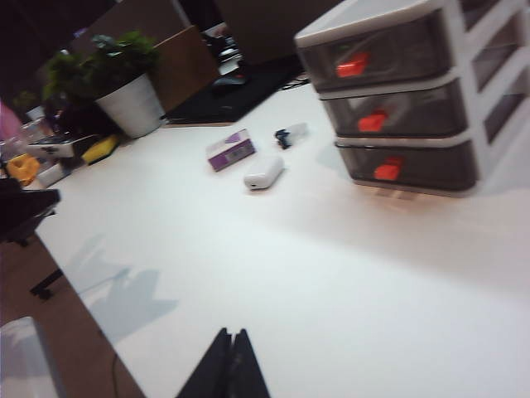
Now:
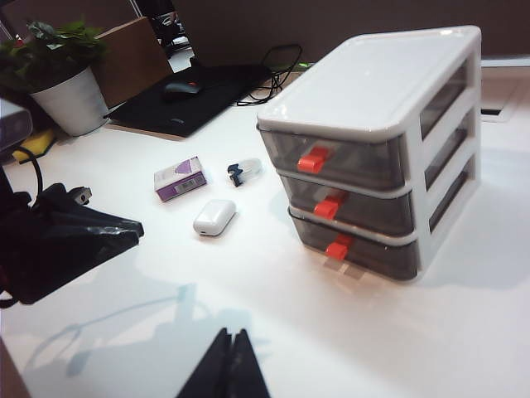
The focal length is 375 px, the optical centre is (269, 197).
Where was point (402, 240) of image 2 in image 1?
[455, 139]
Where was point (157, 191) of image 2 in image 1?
[209, 160]
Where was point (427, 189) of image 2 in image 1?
[479, 91]
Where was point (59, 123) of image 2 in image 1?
[120, 127]
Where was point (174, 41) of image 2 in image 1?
[221, 53]
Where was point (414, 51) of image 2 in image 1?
out of view
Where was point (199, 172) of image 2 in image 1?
[248, 139]
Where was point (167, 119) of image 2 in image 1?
[217, 108]
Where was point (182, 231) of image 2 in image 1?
[233, 190]
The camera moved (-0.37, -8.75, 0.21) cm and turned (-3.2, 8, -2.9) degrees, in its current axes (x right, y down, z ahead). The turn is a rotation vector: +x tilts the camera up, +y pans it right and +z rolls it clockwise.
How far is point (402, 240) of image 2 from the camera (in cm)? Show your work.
Same point in image 1: (455, 139)
Lens distortion: small
With the camera's turn undone = (455, 139) rotated by (3.2, -8, 2.9) degrees = (398, 129)
Parallax in y = 129 - 240 = -111 px
Pixels from centre = 129 - 197 = -68 px
Depth = (focal length · move down - pixels from centre · move ahead) / parallax = (375 · (-8.75) - (-68) · 0.21) / (-111) = (-3281.25 - (-14.28)) / (-111) = -3266.97 / (-111) = 29.4 cm
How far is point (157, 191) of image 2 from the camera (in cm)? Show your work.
Same point in image 1: (209, 160)
Lens distortion: small
With the camera's turn undone = (209, 160) rotated by (3.2, -8, 2.9) degrees = (156, 133)
Parallax in y = 133 - 191 = -58 px
Pixels from centre = 133 - 197 = -64 px
Depth = (focal length · move down - pixels from centre · move ahead) / parallax = (375 · (-8.75) - (-64) · 0.21) / (-58) = (-3281.25 - (-13.44)) / (-58) = -3267.81 / (-58) = 56.3 cm
